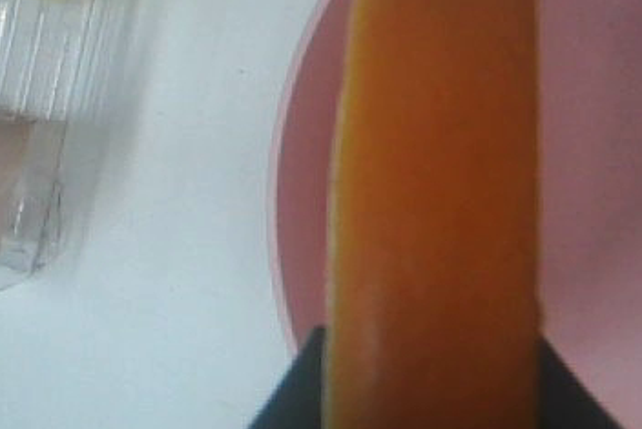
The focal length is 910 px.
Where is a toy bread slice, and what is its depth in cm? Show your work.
Pixel: (434, 172)
Edge pixels: (330, 263), (534, 269)
Apparent size = sqrt((534 - 330)^2 + (269 - 263)^2) = 204 px
Physical size: about 1.8 cm
Distance = focal length * physical size / apparent size = 910 * 1.8 / 204 = 8.0 cm
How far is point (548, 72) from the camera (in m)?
0.24
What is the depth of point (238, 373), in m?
0.28
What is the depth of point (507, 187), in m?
0.08
